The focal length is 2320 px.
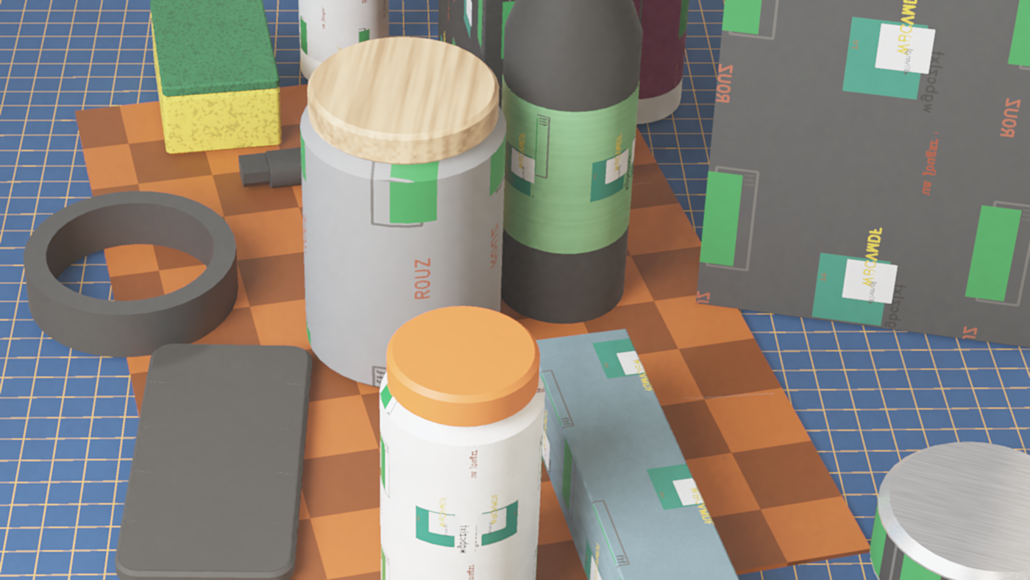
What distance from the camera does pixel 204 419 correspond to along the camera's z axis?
992 millimetres

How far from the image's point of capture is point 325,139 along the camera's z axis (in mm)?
960

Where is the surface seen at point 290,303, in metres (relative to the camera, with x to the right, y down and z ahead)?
(-0.103, 0.006, 1.072)

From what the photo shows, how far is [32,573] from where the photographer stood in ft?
3.049

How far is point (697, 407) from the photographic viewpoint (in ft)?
3.349

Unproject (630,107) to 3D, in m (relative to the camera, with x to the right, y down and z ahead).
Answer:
(0.050, -0.080, 1.012)

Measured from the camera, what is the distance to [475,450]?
84.0cm

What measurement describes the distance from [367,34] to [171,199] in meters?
0.166

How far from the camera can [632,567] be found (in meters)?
0.880

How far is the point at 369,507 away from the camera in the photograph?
0.963 metres

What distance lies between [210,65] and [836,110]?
13.02 inches

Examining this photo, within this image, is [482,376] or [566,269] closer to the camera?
[482,376]

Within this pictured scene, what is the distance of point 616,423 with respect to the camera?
0.947m

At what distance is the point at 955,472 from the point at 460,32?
365 millimetres

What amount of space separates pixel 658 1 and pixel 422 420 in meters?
0.386

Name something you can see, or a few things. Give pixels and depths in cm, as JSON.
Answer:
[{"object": "phone", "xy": [217, 464], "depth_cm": 96.9}, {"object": "plug", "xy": [271, 168], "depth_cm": 113.6}]

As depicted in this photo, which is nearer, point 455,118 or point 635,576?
point 635,576

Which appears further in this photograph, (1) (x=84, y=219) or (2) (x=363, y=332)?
(1) (x=84, y=219)
